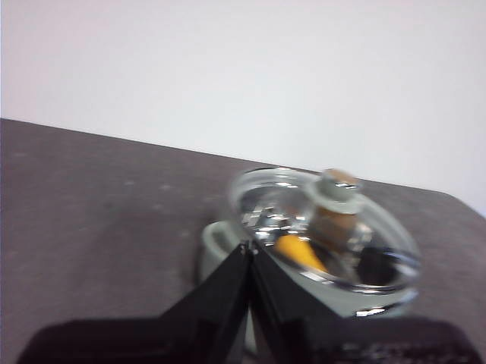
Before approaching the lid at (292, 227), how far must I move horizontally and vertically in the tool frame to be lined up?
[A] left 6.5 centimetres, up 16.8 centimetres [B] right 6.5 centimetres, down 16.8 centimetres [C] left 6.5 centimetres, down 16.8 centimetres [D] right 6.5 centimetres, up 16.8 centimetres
B
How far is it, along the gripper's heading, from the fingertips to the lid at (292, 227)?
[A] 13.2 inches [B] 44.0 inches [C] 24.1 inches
A
